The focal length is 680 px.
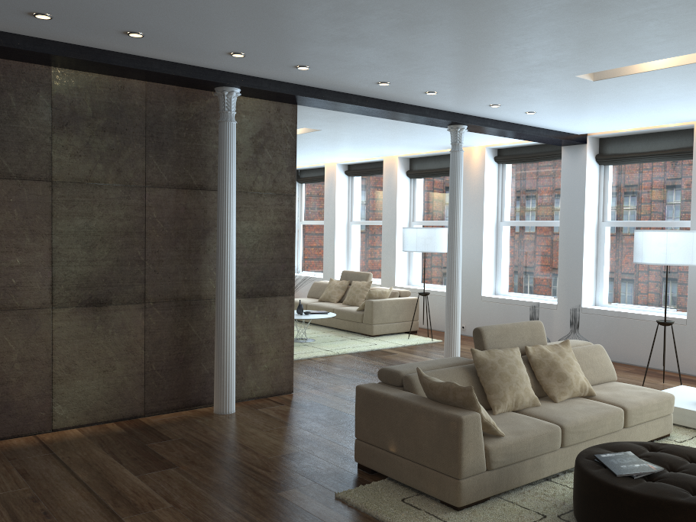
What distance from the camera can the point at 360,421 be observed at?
4.65 meters

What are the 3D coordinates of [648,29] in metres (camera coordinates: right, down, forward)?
(1.94, -1.50, 4.34)

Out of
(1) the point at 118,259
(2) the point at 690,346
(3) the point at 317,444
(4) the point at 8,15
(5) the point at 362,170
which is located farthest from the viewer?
(5) the point at 362,170

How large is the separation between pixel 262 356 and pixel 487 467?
10.1 ft

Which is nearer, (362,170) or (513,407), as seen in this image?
(513,407)

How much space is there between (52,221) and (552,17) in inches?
157

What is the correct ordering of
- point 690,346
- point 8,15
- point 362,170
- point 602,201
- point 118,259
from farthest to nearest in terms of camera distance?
point 362,170
point 602,201
point 690,346
point 118,259
point 8,15

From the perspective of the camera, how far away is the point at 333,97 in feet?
21.3

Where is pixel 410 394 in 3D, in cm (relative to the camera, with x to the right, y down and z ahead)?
(41, 88, 443)

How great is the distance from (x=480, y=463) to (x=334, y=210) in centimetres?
993

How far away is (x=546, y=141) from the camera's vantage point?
8953 mm

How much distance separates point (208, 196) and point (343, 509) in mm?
3253

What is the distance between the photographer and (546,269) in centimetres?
1003

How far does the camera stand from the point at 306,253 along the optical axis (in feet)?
49.4

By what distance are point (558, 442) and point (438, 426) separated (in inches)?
39.3

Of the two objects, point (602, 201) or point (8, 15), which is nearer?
point (8, 15)

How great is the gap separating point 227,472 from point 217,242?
2.17 metres

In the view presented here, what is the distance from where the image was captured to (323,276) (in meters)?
14.0

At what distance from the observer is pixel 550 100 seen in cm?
671

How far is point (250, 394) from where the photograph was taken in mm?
6579

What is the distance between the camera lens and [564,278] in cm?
939

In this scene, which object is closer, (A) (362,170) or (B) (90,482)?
(B) (90,482)

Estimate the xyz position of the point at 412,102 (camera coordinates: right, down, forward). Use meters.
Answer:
(0.67, -1.64, 6.99)
